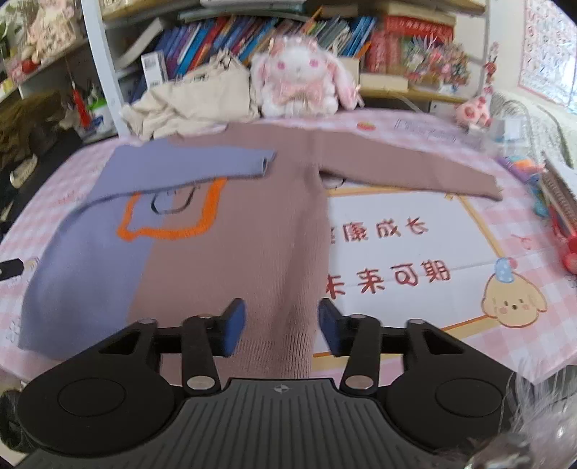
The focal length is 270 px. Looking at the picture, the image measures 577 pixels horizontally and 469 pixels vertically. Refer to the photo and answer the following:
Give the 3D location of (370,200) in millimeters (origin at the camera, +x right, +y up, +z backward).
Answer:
(110, 48, -308)

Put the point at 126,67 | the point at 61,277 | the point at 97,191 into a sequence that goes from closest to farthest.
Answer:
the point at 61,277 → the point at 97,191 → the point at 126,67

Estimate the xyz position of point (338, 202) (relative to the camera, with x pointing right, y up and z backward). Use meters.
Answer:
(0.070, 0.044, -0.309)

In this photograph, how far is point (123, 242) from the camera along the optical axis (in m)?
0.28

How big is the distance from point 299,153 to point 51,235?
42.3cm

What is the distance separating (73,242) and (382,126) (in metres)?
0.56

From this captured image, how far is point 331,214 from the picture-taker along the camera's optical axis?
11.63 inches

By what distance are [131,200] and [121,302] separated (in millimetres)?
174

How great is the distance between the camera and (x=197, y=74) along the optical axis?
524 mm

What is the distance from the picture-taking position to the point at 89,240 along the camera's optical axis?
0.952ft

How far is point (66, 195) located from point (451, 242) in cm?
63.3

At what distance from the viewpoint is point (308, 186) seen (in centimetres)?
32.0

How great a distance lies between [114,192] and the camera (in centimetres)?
35.2

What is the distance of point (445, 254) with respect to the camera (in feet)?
0.79

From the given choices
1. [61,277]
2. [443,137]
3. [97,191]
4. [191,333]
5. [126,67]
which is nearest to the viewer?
[191,333]

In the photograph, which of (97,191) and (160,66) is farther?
(160,66)

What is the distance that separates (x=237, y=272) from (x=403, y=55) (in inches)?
25.06

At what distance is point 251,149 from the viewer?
0.39m

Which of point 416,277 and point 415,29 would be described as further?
point 415,29

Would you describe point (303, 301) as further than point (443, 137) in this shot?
No

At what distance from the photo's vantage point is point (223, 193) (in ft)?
1.06

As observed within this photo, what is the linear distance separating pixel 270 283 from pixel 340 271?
0.214 feet

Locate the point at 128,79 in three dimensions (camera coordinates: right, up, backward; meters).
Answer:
(-0.395, 0.424, -0.535)
